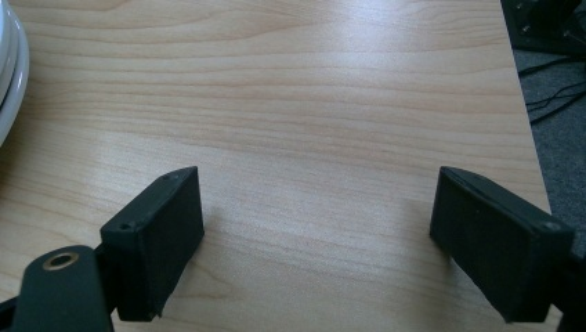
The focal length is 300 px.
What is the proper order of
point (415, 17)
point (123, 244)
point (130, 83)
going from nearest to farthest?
point (123, 244)
point (130, 83)
point (415, 17)

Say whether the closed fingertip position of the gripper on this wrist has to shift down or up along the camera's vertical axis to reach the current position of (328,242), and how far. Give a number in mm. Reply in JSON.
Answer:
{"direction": "down", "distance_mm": 19}

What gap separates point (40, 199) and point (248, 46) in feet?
0.35

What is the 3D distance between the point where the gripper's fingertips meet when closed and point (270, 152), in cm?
2.1

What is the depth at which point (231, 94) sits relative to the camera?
0.428 feet

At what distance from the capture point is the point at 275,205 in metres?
0.11

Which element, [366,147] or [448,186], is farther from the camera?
[366,147]

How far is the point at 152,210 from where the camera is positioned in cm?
6.6

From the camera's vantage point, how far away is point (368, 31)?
150 millimetres

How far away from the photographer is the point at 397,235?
10.0 cm

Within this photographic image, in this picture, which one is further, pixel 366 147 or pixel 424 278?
pixel 366 147

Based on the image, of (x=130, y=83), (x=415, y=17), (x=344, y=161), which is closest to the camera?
(x=344, y=161)

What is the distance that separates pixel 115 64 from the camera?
14.0 cm

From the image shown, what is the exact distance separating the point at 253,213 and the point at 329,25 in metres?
0.10

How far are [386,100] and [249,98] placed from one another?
5.9 cm

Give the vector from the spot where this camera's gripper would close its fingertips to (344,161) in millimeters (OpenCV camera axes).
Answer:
(11, -8, 2)

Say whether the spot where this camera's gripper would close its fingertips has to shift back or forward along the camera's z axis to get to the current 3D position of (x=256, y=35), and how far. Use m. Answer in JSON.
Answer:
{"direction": "forward", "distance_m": 0.037}

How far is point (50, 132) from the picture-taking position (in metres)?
0.12

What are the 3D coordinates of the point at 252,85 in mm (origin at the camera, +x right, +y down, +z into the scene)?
(-18, -36, 133)

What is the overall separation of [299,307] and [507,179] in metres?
0.09

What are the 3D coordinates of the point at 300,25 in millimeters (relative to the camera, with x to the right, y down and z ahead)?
(4, -71, 152)

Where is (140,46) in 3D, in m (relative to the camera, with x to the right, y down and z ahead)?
(-0.074, -0.058, 0.146)

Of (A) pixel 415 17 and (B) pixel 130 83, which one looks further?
(A) pixel 415 17

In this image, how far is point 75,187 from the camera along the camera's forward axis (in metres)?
0.11

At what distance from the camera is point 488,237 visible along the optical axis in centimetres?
6.8

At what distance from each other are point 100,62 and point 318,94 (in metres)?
0.10

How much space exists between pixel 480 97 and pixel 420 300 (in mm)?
90
